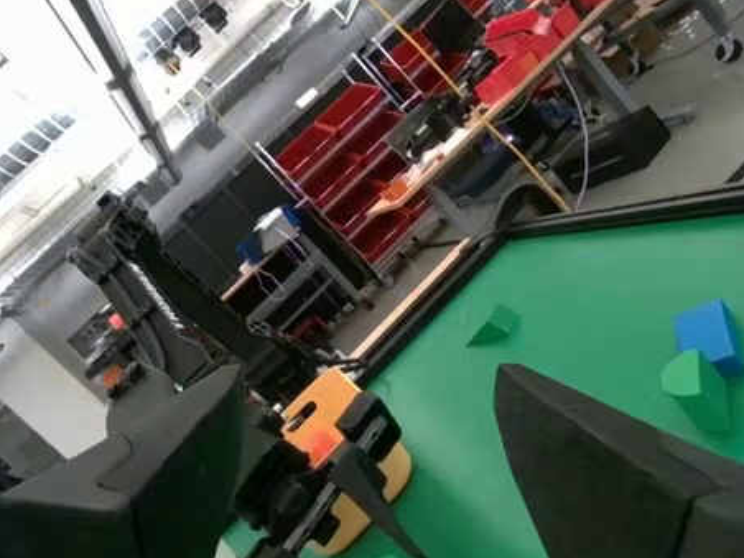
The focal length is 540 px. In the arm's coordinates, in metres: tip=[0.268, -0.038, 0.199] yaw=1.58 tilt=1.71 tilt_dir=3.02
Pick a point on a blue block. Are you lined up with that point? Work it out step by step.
Blue block: pixel (703, 325)
Spot straight below the gripper: below the picture
Gap right in the picture ≈ 0.141 m
Gap up in the picture ≈ 0.223 m
Picture right, in the arm's axes = (cos(yaw), sin(yaw)) = (cos(1.58), sin(1.58)) = (-0.009, 1.000)
Picture up, in the arm's axes = (-sin(yaw), cos(yaw)) = (-1.000, -0.009)
Move = gap right × picture right + gap up × picture up = 0.141 × (-0.009, 1.000) + 0.223 × (-1.000, -0.009) = (-0.224, 0.139) m
Target = tip + move = (0.268, -0.038) + (-0.224, 0.139) = (0.044, 0.101) m
Length of the move = √((-0.224)² + 0.139²) = 0.264 m
Lined up (within 0.02 m)? 0.264 ≥ 0.02, so no
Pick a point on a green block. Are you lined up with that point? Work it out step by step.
Green block: pixel (693, 382)
Spot straight below the gripper: below the picture
Gap right in the picture ≈ 0.098 m
Gap up in the picture ≈ 0.169 m
Picture right, in the arm's axes = (cos(yaw), sin(yaw)) = (cos(1.58), sin(1.58)) = (-0.009, 1.000)
Picture up, in the arm's axes = (-sin(yaw), cos(yaw)) = (-1.000, -0.009)
Move = gap right × picture right + gap up × picture up = 0.098 × (-0.009, 1.000) + 0.169 × (-1.000, -0.009) = (-0.170, 0.096) m
Target = tip + move = (0.268, -0.038) + (-0.170, 0.096) = (0.098, 0.058) m
Length of the move = √((-0.170)² + 0.096²) = 0.195 m
Lined up (within 0.02 m)? 0.195 ≥ 0.02, so no
